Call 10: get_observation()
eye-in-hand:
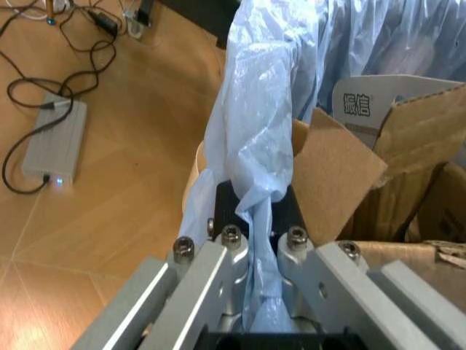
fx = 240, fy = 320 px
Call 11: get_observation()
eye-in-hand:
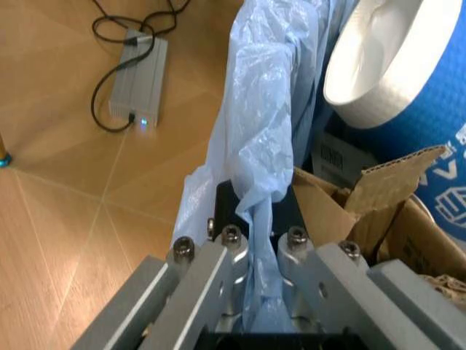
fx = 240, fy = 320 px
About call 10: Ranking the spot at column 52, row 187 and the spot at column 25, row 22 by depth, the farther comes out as the spot at column 25, row 22.
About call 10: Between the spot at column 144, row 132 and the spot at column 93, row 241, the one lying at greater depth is the spot at column 144, row 132.
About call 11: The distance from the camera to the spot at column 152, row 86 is 30 inches.
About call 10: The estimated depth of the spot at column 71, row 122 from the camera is 35 inches.
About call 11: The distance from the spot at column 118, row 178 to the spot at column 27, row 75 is 14 inches.
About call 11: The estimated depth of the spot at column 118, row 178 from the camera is 26 inches.
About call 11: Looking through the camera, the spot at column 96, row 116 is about 28 inches away.
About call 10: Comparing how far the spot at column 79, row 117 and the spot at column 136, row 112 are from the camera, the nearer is the spot at column 79, row 117.
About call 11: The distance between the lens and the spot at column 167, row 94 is 32 inches.
